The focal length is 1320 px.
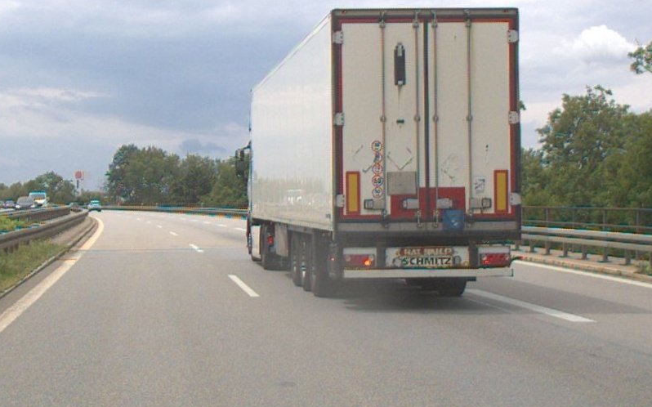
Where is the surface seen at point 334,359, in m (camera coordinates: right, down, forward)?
(0.08, 1.51, 13.55)

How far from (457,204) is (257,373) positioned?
564 cm

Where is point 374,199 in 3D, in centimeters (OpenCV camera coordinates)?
(62, -5, 1718)

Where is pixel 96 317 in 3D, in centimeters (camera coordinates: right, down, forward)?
(-323, 154, 1837)

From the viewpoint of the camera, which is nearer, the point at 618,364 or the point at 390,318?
the point at 618,364

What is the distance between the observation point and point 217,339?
50.6 feet

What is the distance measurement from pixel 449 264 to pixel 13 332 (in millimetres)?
5694

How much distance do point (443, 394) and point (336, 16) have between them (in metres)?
7.42

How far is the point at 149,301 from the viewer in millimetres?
21100

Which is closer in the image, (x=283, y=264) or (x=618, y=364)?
(x=618, y=364)

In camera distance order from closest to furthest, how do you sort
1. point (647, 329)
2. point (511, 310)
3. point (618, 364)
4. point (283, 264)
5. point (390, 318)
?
point (618, 364), point (647, 329), point (390, 318), point (511, 310), point (283, 264)

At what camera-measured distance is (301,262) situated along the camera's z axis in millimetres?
23289

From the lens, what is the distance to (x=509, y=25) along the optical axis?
17503 mm

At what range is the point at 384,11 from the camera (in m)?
17.3

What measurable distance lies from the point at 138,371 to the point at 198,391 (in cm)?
150

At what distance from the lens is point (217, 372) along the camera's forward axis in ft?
40.6

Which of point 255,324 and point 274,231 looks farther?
point 274,231

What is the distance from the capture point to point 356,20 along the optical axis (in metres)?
17.1

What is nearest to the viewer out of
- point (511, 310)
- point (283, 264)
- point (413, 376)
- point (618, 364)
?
point (413, 376)

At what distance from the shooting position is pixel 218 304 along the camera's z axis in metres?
20.6

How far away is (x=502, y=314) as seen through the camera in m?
18.6

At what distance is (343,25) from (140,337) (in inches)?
191

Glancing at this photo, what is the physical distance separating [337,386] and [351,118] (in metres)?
6.22
